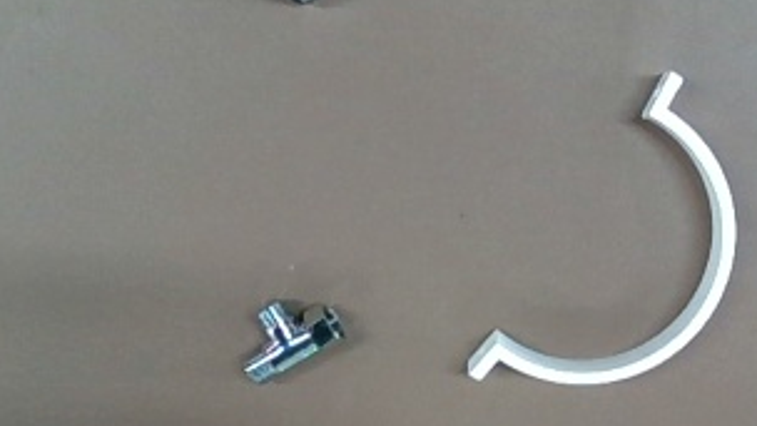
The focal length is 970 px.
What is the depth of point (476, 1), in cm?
50.8
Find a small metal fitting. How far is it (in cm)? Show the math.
Position in the image: (292, 337)
Edge pixels: (270, 302), (302, 361)
Size in pixels = √((302 − 270)² + (361 − 302)²) = 67 px
Physical size ≈ 3.7 cm
Distance = focal length × physical size / size in pixels = 970 × 3.7 / 67 = 53.6 cm
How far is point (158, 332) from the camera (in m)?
0.553
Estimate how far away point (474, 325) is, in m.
0.547
